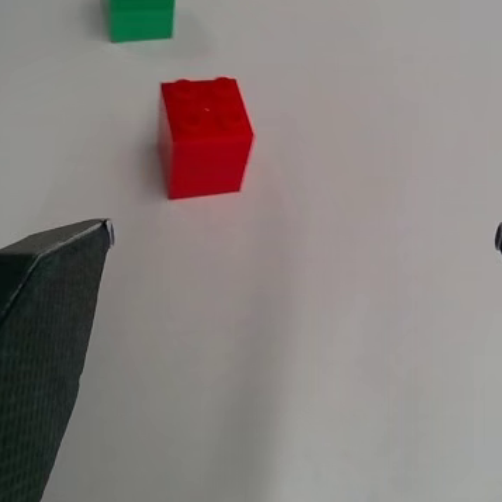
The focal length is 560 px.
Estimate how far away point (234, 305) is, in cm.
20.7
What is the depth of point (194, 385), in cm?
18.7
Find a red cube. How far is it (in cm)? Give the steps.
Pixel: (206, 135)
Opposite edges: (199, 82), (212, 193)
Size in the image = √((212 − 199)² + (193 − 82)²) = 112 px
Real size ≈ 4.4 cm
Depth = focal length × real size ÷ size in the image = 560 × 4.4 ÷ 112 = 22.0 cm
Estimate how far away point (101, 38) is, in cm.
27.2
